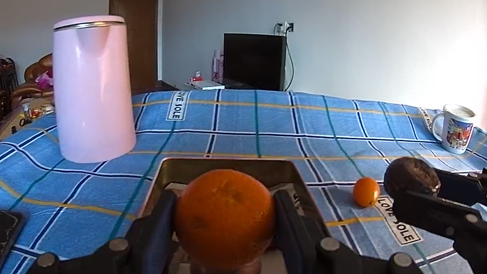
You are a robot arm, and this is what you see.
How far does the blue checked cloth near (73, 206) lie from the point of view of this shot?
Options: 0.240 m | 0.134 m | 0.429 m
0.240 m
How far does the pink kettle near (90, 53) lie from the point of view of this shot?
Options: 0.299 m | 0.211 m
0.299 m
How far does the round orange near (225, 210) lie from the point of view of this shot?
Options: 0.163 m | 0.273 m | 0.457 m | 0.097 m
0.097 m
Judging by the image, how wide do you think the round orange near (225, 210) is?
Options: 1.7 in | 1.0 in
1.7 in
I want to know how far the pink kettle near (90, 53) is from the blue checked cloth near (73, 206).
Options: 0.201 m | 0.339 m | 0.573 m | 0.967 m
0.201 m
